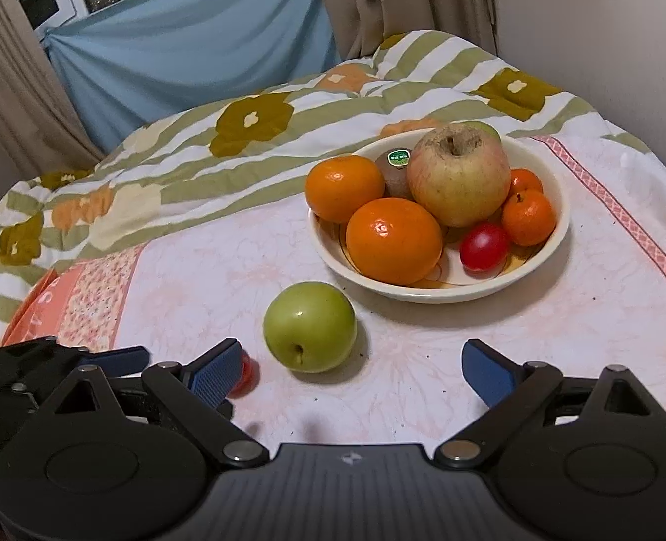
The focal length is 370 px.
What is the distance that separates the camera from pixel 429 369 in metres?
0.207

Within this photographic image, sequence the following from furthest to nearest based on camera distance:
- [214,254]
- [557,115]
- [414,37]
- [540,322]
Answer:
[414,37], [557,115], [214,254], [540,322]

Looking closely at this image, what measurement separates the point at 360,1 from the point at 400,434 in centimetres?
122.6

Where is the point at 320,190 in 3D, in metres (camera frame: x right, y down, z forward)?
(-0.009, -0.056, 0.255)

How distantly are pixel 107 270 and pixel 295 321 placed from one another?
30.0 centimetres

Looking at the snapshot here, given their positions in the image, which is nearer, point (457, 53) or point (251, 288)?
point (251, 288)

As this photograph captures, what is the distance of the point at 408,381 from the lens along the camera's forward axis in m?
0.206

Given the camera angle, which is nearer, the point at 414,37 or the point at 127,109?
the point at 414,37

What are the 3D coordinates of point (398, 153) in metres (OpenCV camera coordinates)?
(0.053, -0.095, 0.288)

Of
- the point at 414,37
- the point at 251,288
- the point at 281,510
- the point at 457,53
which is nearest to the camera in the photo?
the point at 281,510

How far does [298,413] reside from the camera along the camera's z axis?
21.0 cm

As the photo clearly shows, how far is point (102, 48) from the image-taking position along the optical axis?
1102mm

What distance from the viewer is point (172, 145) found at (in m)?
1.017

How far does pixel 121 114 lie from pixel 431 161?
1.604 metres

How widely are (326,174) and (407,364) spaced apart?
5.51 inches

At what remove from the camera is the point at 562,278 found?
21.9 centimetres

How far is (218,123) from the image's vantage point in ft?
3.208

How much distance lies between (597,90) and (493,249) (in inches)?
38.88

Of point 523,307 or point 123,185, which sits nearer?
point 523,307

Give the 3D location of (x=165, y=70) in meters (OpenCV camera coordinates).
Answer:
(-0.699, -0.810, 1.245)

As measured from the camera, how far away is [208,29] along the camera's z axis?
1.176 meters

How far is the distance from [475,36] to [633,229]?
133.4cm

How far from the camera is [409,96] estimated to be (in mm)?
787
